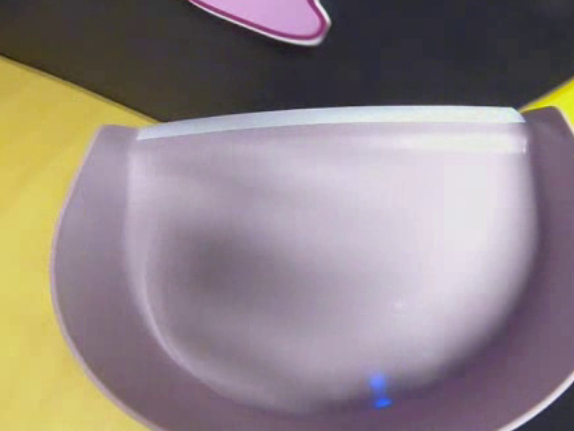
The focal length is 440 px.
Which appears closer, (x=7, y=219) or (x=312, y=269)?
(x=312, y=269)

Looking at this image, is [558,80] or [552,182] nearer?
[552,182]

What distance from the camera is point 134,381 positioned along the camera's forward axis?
123 mm

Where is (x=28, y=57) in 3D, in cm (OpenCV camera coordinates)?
(-42.4, -29.4, 54.8)

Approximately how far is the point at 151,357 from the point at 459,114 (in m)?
0.17

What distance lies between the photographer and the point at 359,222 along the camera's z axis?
0.17 metres

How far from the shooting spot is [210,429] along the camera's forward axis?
117 millimetres

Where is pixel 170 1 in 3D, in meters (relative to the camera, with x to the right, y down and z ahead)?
(-0.126, -0.249, 0.375)

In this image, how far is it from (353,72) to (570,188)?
0.28m

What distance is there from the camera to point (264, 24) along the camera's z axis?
1.194 feet

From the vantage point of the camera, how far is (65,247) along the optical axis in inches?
5.56

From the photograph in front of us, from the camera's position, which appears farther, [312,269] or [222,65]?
[222,65]

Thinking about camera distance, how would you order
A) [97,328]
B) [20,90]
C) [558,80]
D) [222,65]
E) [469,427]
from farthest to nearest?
[20,90] → [222,65] → [558,80] → [97,328] → [469,427]

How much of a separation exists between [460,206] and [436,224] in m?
0.01

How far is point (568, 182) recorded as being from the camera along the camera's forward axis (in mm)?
140

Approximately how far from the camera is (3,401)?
1.119 feet

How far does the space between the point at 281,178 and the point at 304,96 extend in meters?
0.28

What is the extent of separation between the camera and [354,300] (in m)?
0.16

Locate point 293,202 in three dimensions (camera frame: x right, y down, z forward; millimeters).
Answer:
(3, -6, 172)

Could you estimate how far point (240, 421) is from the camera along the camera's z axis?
12.9 centimetres

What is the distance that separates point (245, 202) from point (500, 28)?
0.27 m

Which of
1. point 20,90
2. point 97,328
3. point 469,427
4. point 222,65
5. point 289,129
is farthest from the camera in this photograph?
point 20,90

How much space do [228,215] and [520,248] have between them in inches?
4.72
